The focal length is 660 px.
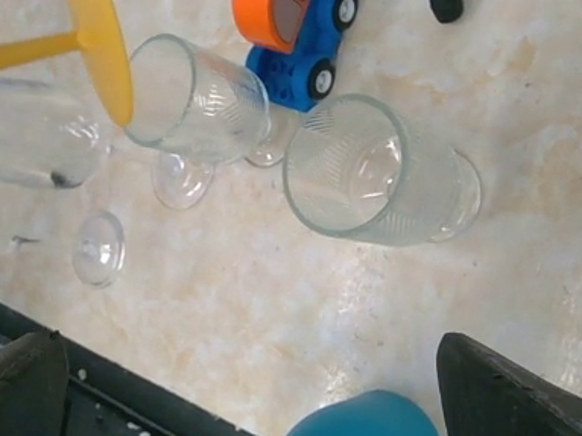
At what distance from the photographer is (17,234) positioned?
660mm

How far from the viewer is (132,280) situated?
55.4 centimetres

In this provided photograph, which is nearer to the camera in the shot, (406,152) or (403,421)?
(406,152)

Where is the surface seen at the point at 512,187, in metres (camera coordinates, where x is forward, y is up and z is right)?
(0.379, 0.017, 0.125)

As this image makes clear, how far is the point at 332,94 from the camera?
456 mm

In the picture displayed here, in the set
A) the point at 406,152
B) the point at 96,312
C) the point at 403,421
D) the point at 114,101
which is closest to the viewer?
the point at 114,101

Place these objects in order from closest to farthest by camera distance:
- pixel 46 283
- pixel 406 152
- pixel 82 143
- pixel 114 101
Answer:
pixel 114 101, pixel 406 152, pixel 82 143, pixel 46 283

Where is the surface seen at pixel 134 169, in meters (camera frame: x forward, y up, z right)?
(0.567, 0.042, -0.136)

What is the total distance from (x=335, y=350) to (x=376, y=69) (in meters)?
0.187

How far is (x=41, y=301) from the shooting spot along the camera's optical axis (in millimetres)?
629

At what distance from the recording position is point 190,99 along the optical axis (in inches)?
14.77

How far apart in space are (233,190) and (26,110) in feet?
0.535

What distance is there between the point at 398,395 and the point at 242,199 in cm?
18.4

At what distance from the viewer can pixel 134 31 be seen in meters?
0.584

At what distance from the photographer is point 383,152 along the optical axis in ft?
0.995

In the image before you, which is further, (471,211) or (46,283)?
(46,283)

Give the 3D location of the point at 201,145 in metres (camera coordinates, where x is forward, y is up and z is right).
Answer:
(0.401, 0.044, -0.055)

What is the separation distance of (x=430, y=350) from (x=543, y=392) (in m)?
0.299

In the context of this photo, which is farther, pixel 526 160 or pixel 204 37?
pixel 204 37

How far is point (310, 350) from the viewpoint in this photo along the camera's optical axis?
445 millimetres

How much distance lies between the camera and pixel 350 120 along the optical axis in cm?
31.3

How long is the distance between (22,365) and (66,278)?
1.698 ft

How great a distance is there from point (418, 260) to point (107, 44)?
0.237m
